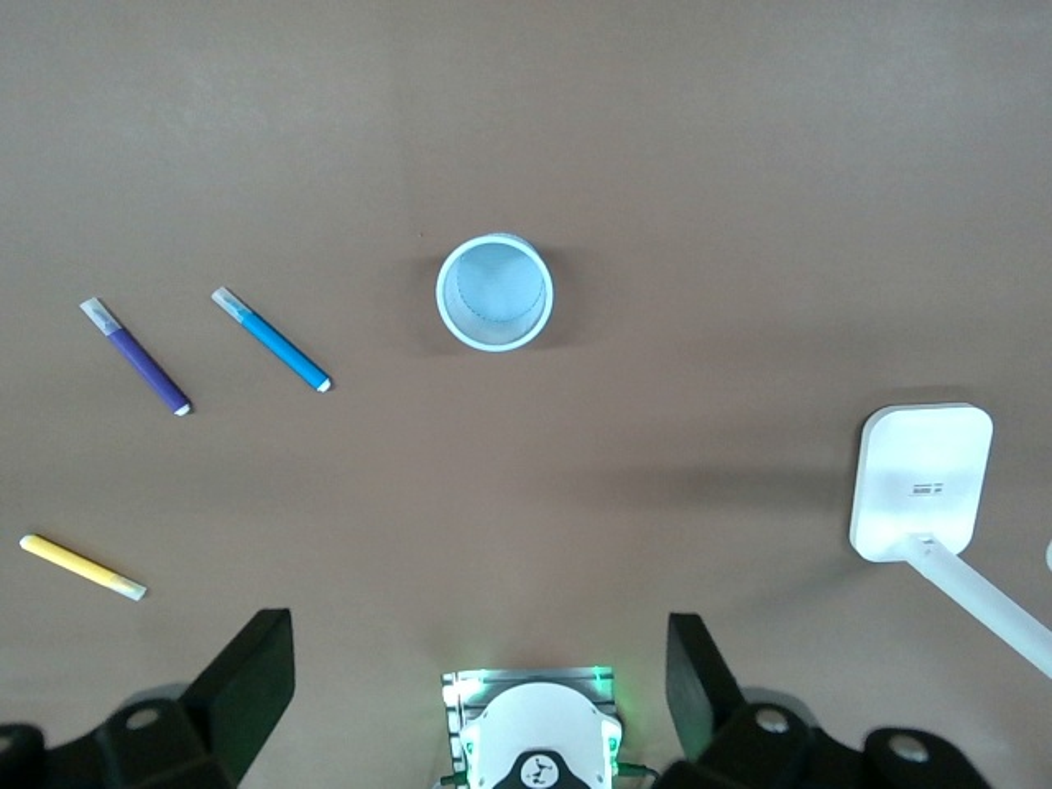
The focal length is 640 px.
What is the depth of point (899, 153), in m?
0.55
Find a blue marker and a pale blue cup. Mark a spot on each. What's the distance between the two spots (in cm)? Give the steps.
Blue marker: pixel (272, 337), depth ≈ 59.9 cm
Pale blue cup: pixel (492, 291), depth ≈ 57.8 cm
Gap across the image ≈ 21.3 cm
Depth gap = 59.9 − 57.8 = 2.1 cm
Total distance = √(gap across the image² + depth gap²) = √(21.3² + 2.1²) = 21.4 cm
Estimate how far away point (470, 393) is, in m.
0.62
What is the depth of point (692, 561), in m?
0.68
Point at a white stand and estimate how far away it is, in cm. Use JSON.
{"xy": [921, 477], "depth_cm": 62.3}
